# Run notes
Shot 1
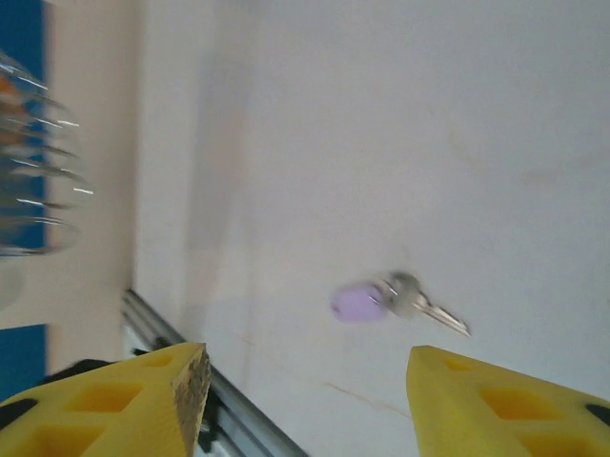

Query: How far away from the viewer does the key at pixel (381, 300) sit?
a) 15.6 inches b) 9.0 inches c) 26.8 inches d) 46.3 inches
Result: b
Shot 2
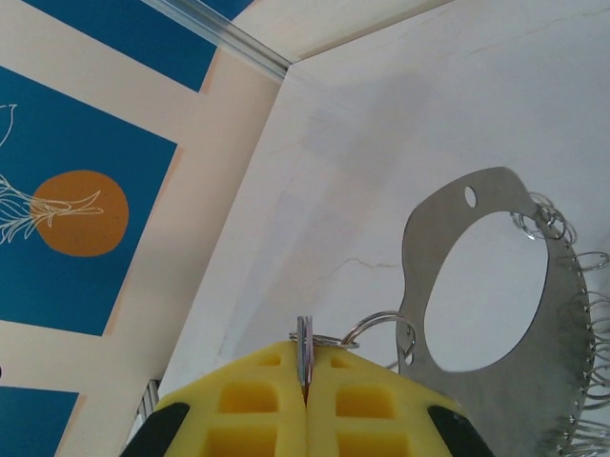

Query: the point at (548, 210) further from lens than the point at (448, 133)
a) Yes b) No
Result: b
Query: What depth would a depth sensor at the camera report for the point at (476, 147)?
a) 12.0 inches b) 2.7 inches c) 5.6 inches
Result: a
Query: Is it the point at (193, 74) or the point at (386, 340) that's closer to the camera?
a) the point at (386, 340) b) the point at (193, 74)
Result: a
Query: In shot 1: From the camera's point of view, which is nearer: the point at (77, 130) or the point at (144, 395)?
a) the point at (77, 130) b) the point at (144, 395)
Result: b
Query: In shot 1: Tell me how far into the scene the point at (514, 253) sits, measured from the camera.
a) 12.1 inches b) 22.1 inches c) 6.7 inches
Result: c
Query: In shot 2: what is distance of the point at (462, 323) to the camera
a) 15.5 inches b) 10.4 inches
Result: b
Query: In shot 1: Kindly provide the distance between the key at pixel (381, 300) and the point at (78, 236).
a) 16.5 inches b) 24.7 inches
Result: b
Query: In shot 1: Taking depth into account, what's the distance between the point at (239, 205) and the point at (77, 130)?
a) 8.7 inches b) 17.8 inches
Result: b
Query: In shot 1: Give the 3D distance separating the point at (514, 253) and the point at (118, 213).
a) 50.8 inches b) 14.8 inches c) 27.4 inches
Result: c
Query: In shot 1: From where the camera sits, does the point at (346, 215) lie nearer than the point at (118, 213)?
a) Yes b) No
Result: a
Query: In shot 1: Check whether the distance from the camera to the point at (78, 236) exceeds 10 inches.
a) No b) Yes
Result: b
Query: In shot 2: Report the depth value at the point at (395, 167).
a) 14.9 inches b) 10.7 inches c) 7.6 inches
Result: a
